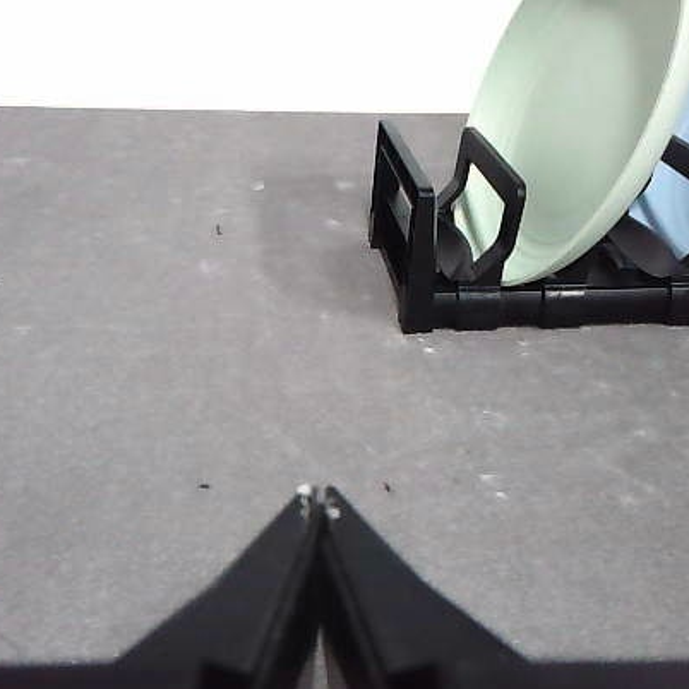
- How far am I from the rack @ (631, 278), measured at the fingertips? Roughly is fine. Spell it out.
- Fourteen inches
